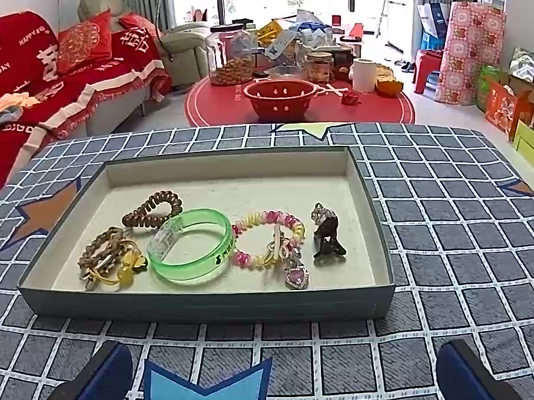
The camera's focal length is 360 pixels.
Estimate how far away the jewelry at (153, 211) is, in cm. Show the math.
Real size ≈ 5.4 cm
Edge pixels: (131, 227), (178, 196)
Apparent size = sqrt((178 - 131)^2 + (227 - 196)^2) = 56 px
Depth = focal length * real size / apparent size = 360 * 5.4 / 56 = 34.7 cm
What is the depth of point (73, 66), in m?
1.73
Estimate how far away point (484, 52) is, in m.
1.99
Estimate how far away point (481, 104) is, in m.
2.16
